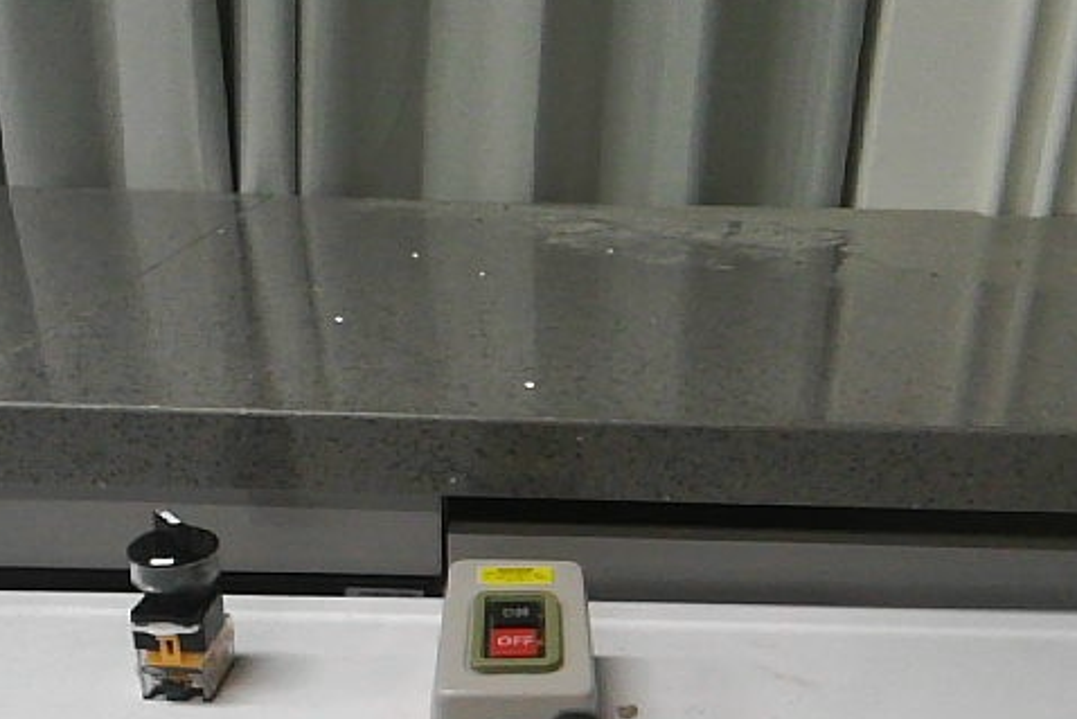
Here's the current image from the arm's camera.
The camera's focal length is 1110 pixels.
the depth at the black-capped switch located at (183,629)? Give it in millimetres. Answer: 437 millimetres.
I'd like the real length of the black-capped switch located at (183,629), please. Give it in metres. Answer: Best guess, 0.075 metres.
